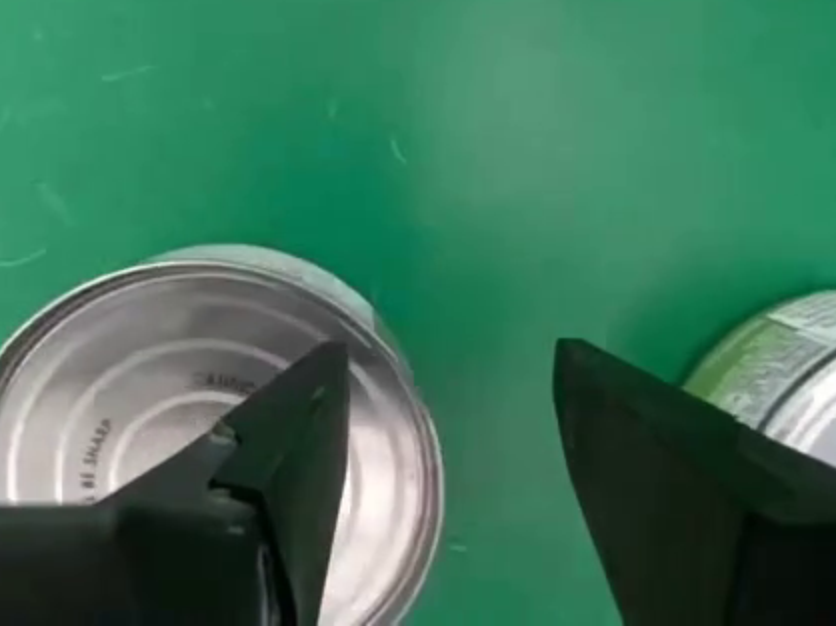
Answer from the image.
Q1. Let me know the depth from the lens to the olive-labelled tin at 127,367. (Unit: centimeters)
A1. Somewhere near 11.4 cm.

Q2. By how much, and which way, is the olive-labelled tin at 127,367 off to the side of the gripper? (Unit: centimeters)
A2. About 5.5 cm left.

